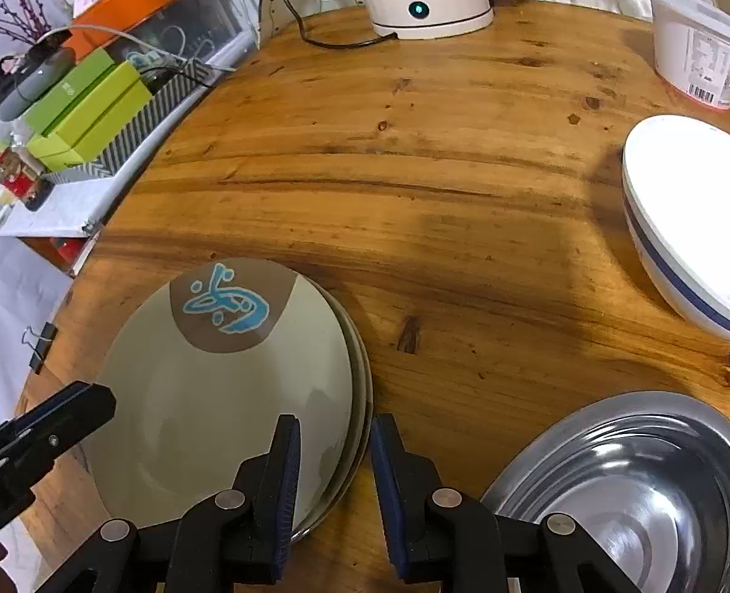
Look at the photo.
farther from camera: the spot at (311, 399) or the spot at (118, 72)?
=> The spot at (118, 72).
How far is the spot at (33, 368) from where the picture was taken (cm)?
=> 26 cm.
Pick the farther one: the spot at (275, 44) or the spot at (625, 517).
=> The spot at (275, 44).
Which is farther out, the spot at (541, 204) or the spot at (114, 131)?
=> The spot at (114, 131).
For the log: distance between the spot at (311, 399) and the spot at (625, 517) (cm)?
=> 14 cm.
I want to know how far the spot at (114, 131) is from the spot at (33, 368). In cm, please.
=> 34 cm.
